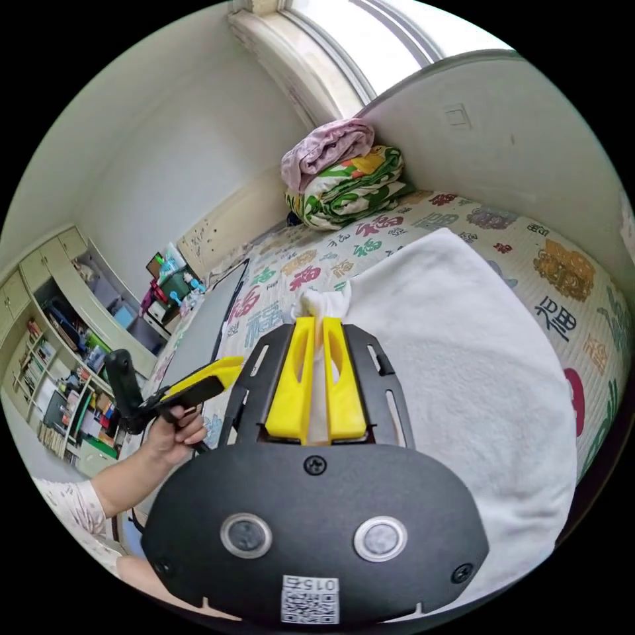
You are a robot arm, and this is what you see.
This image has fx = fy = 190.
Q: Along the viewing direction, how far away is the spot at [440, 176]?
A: 815 millimetres
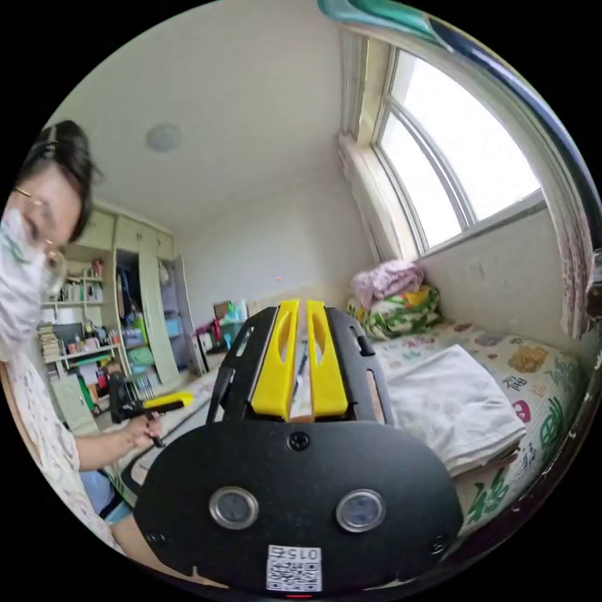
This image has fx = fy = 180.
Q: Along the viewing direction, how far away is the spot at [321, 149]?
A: 2534 millimetres
